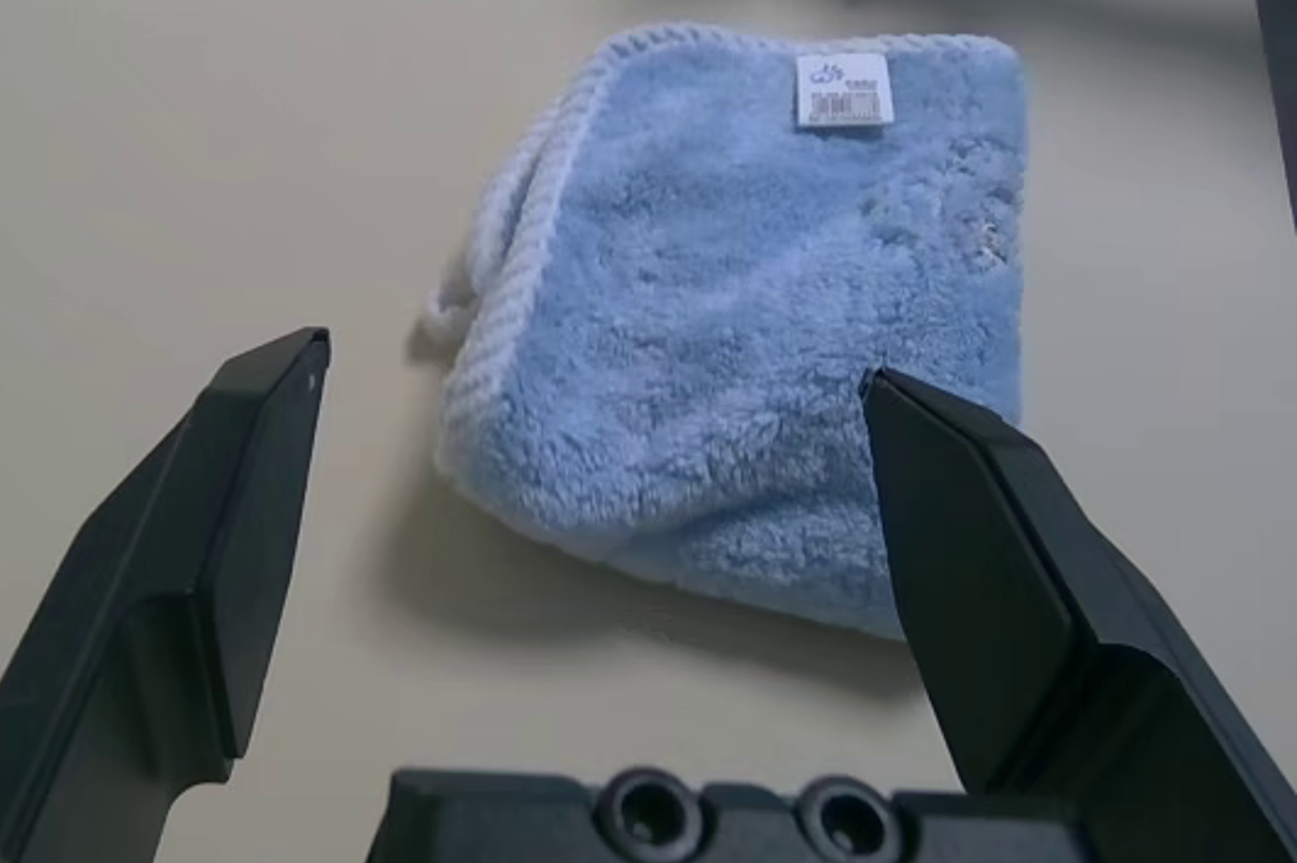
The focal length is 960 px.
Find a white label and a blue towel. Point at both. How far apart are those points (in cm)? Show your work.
White label: at (844, 88), depth ≈ 27.4 cm
Blue towel: at (688, 271), depth ≈ 24.4 cm
Gap in the image plane ≈ 7.4 cm
Depth gap = 27.4 - 24.4 = 3.0 cm
Distance = √(gap in the image plane² + depth gap²) = √(7.4² + 3.0²) = 8.0 cm
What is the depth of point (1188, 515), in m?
0.217
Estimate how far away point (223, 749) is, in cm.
9.0
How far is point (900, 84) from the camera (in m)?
0.276
